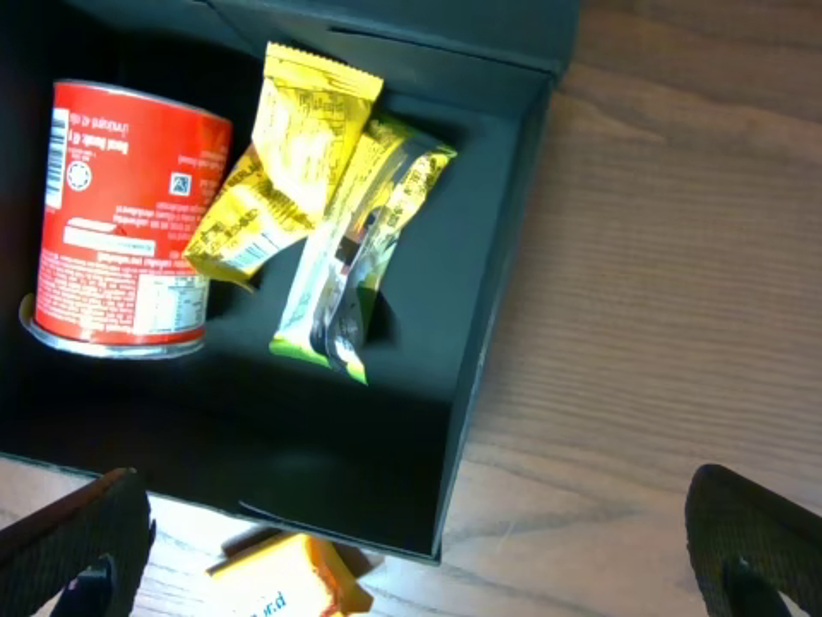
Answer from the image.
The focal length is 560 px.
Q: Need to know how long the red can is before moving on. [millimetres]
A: 99
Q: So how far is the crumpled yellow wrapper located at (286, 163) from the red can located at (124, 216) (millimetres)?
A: 64
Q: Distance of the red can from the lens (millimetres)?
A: 205
